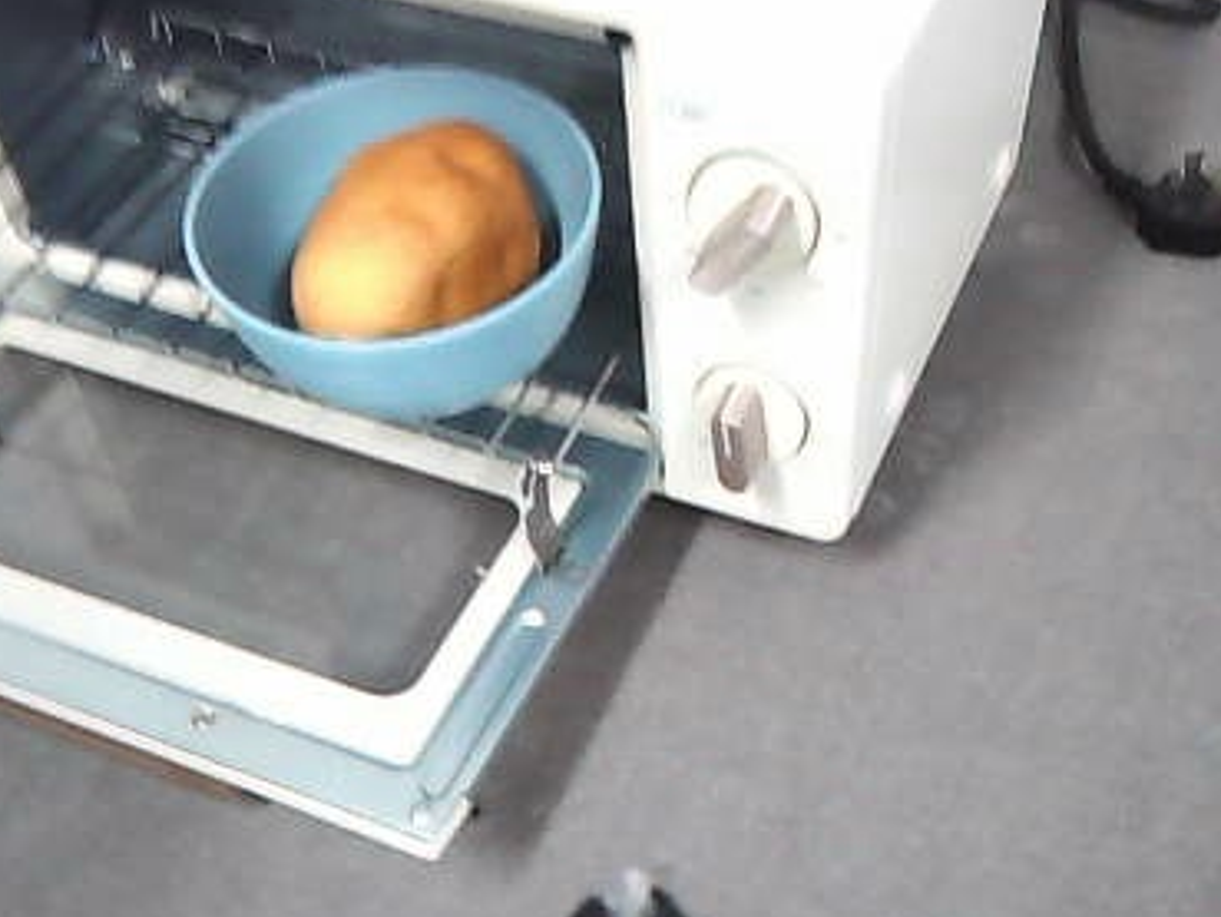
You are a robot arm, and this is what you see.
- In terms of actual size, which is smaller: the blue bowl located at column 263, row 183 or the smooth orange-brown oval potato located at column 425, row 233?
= smooth orange-brown oval potato
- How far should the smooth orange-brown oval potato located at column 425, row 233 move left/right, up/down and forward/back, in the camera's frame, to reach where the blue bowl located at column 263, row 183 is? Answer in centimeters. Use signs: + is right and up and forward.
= [-5.5, +2.6, +4.2]
